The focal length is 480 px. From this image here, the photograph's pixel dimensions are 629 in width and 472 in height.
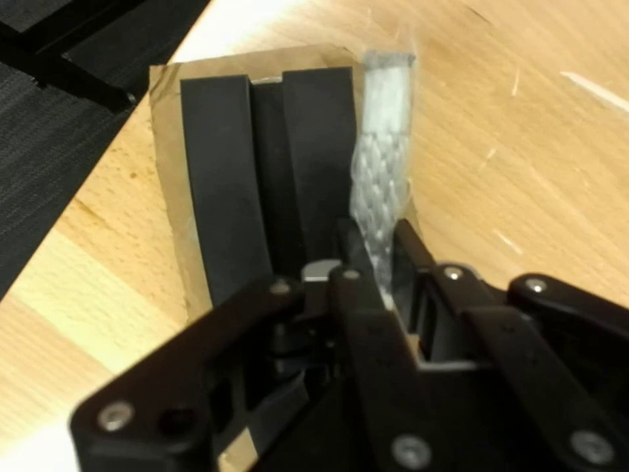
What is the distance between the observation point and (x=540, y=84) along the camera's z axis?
23.8cm

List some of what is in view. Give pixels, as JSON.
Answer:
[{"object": "rope", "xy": [376, 226]}]

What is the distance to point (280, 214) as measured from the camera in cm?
17.5

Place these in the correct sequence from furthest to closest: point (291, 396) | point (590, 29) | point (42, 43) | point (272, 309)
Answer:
point (42, 43) → point (590, 29) → point (291, 396) → point (272, 309)

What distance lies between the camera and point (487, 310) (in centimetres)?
10.6

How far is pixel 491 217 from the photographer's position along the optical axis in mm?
240

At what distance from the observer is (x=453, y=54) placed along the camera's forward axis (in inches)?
9.41

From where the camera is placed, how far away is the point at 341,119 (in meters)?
0.172

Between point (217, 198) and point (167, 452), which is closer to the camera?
point (167, 452)

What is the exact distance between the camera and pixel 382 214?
0.161 meters

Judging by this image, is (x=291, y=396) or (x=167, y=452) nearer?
(x=167, y=452)

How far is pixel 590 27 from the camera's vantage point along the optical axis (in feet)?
0.777

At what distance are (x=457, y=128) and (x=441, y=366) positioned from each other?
0.169 metres

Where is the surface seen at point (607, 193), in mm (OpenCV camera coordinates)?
(141, -21, 238)

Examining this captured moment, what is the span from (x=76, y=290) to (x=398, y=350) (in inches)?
8.20

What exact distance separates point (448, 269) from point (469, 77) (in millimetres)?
143

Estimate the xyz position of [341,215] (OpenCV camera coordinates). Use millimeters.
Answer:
(9, -7, 173)
